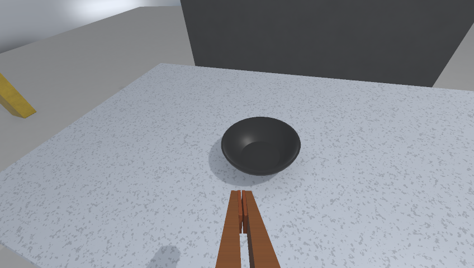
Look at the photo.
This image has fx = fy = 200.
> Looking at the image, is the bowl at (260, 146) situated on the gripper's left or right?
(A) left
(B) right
B
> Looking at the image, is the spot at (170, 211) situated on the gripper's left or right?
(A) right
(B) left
B
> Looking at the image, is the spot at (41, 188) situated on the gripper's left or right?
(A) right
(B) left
B
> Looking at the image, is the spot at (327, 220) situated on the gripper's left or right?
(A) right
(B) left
A
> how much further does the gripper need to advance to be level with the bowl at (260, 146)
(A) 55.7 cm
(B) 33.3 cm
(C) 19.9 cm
C
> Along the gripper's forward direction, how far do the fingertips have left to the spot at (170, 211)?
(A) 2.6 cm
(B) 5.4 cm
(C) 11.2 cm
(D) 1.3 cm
C
